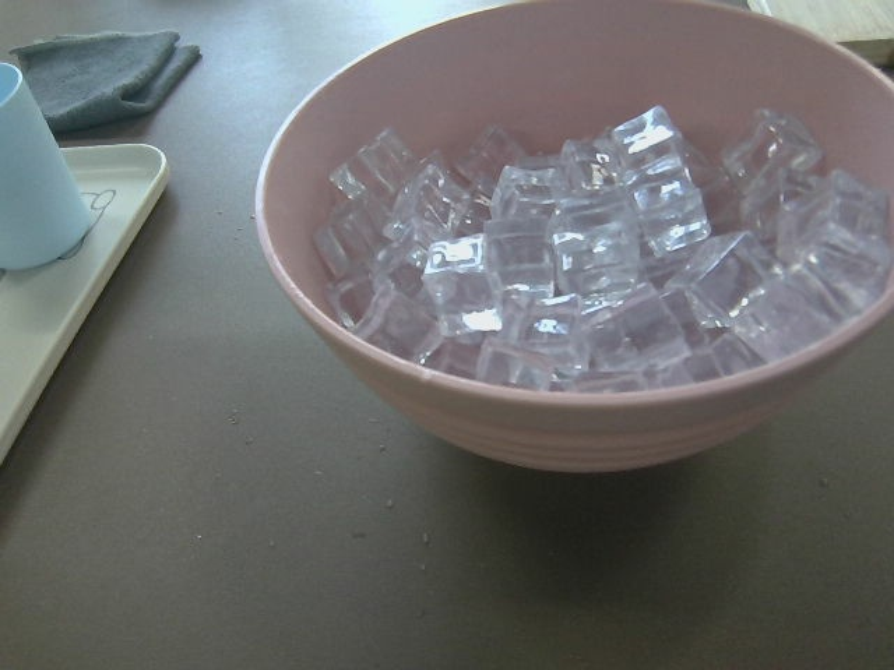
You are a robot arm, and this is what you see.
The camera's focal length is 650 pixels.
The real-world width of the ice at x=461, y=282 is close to 22 mm.
